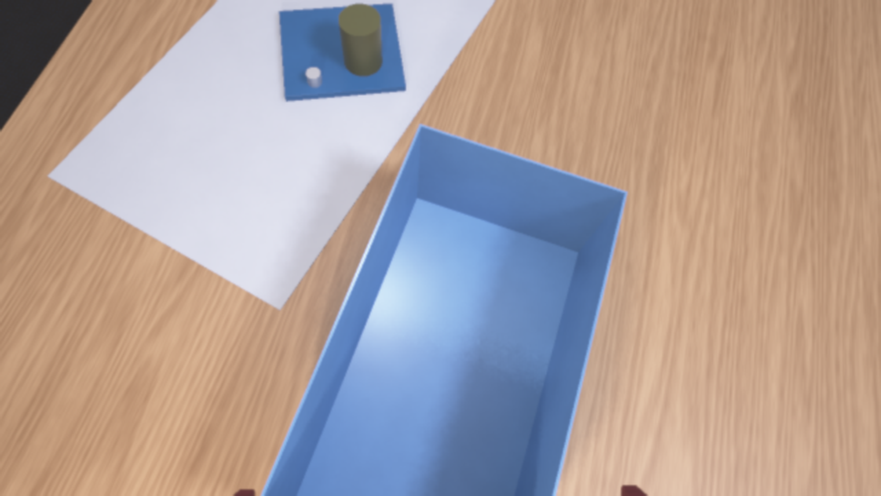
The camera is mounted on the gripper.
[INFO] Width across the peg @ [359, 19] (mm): 41
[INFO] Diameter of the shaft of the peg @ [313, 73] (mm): 14
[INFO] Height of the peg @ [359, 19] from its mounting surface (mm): 58
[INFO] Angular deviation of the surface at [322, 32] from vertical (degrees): 90
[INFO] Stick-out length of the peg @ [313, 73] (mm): 14
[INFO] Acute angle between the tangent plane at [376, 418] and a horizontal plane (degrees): 0
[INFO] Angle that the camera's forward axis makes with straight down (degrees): 23
